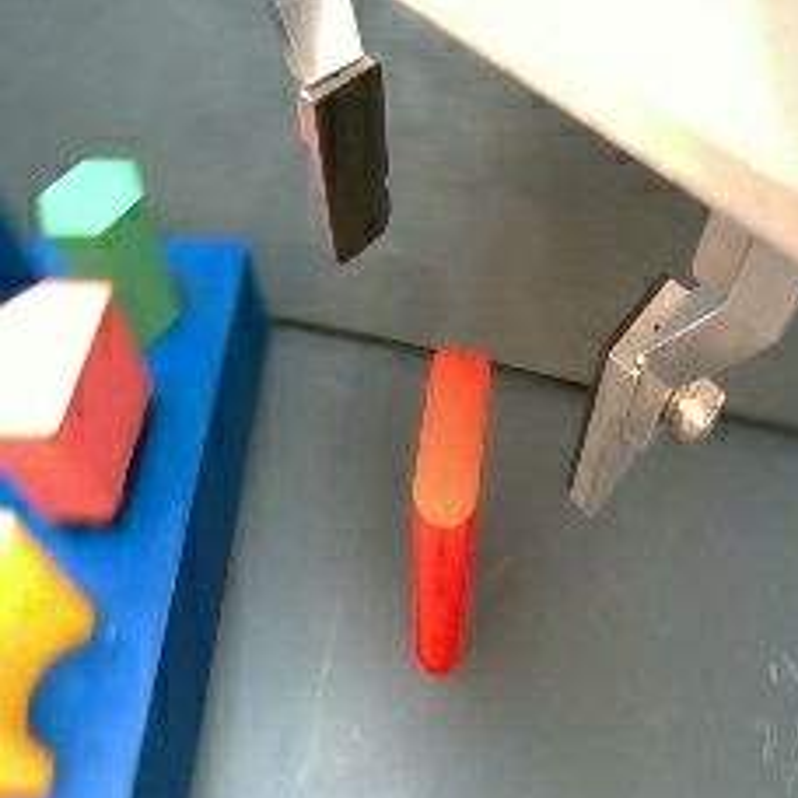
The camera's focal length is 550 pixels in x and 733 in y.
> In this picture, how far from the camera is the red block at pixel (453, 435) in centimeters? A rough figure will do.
About 17 centimetres.
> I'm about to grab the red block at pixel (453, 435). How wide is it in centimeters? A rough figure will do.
About 2 centimetres.
